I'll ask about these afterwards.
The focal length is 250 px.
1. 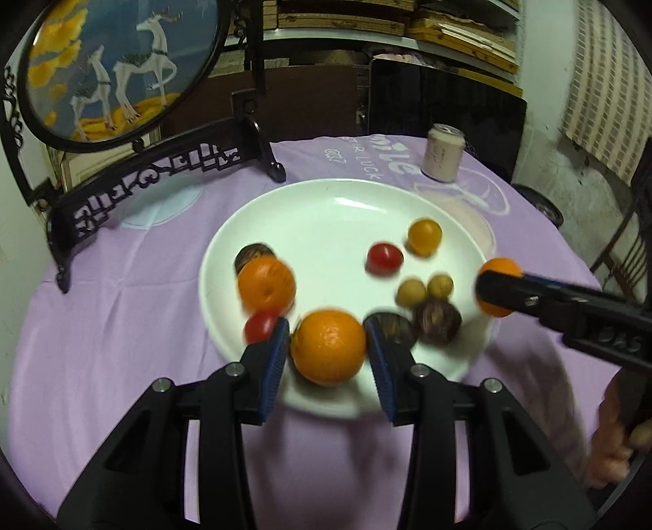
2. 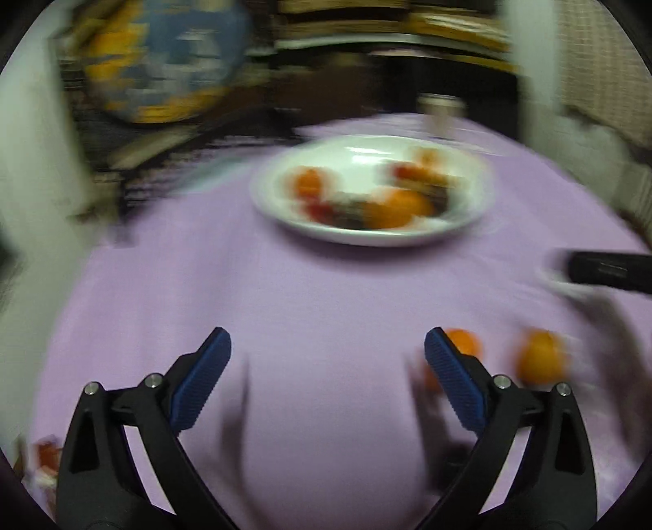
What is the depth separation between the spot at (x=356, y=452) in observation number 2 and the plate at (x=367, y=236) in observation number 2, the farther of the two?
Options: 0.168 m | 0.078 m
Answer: 0.078 m
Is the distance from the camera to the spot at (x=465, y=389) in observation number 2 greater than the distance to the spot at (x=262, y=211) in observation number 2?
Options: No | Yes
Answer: No
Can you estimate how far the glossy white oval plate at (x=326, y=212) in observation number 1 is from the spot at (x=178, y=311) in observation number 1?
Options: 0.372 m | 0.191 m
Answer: 0.191 m
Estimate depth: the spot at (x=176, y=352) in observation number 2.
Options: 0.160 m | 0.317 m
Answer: 0.160 m
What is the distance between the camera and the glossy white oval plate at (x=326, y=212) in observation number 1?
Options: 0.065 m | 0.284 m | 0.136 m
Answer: 0.284 m
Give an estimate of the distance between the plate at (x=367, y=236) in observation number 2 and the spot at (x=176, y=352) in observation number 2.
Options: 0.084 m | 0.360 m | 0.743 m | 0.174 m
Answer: 0.174 m
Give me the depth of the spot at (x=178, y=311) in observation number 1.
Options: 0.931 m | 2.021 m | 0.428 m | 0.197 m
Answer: 0.197 m
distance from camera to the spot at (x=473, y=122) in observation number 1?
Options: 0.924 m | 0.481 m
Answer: 0.924 m
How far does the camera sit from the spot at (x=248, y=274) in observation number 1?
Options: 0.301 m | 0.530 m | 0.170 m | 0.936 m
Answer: 0.170 m
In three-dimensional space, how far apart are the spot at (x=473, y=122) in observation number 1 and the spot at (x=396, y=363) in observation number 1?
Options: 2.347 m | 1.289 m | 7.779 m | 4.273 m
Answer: 1.289 m
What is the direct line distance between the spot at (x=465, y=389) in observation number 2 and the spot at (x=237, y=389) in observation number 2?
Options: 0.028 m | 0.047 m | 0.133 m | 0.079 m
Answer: 0.133 m
